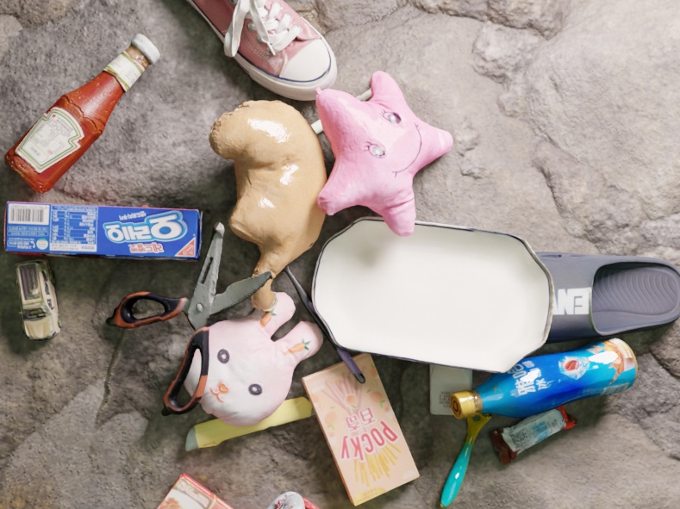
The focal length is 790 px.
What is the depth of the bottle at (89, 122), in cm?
87.0
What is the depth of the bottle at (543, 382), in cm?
90.1
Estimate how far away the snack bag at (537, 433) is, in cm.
93.2
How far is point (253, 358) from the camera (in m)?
0.861
